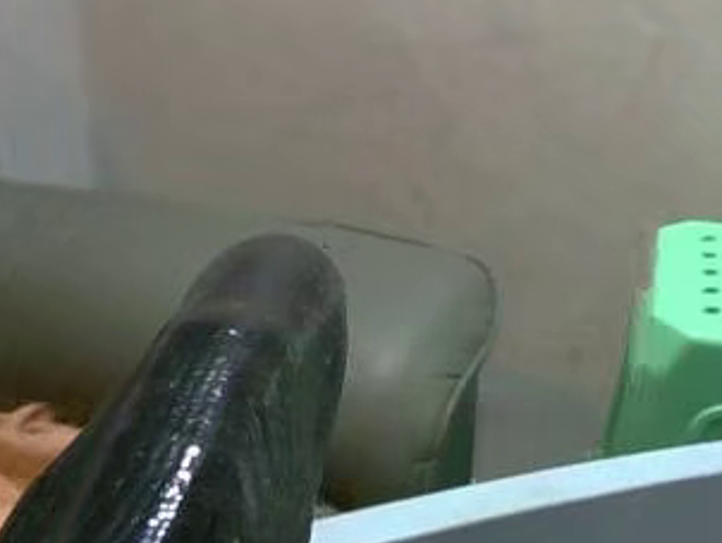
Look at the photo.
Input: Which is the far one, pixel column 560, row 474 or pixel column 646, row 51?
Output: pixel column 646, row 51
Input: Is the separation between pixel column 170, row 374 and the camera under 6 cm?
Output: no
Input: distance from camera to pixel column 233, row 405? I need it in centimetres. Round it.
Output: 7 cm
Input: At what distance from the camera does pixel column 663, row 53 appear? I need it in centimetres. Round it.
Output: 99 cm
Input: Quick check: how far is pixel column 233, row 405 from pixel column 663, row 53? I need it in centimetres. Round it.
Output: 101 cm
